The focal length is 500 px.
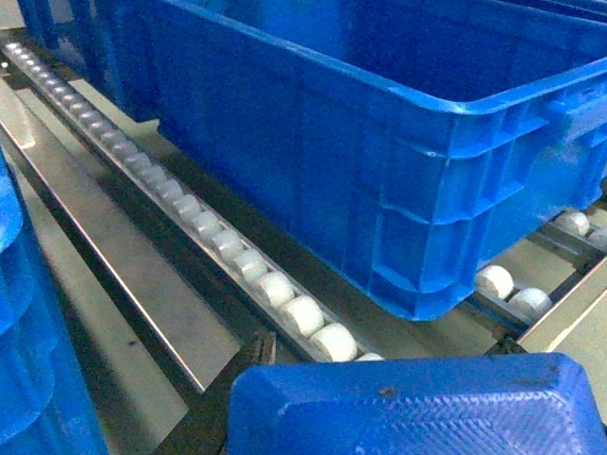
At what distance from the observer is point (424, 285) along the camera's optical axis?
344 millimetres

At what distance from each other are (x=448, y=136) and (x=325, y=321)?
18.0 centimetres

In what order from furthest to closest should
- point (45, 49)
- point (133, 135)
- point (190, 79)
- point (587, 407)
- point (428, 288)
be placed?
point (45, 49) > point (133, 135) > point (190, 79) > point (428, 288) > point (587, 407)

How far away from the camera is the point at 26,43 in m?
0.912

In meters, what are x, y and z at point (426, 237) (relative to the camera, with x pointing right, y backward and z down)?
(0.081, -0.319, 0.006)

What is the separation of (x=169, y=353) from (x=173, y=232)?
0.201m

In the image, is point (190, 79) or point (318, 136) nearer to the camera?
point (318, 136)

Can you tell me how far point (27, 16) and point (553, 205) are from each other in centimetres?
85.0

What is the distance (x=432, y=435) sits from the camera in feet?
0.198

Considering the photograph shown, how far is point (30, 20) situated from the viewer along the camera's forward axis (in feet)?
2.737

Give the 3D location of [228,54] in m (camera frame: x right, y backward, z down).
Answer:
(-0.061, -0.415, -0.144)

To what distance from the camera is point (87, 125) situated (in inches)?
26.18

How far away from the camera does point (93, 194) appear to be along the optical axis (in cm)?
46.8

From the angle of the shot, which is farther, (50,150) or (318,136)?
(50,150)

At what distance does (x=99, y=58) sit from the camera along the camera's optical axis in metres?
0.623

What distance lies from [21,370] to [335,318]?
0.228 metres

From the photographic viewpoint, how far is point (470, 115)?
0.880ft
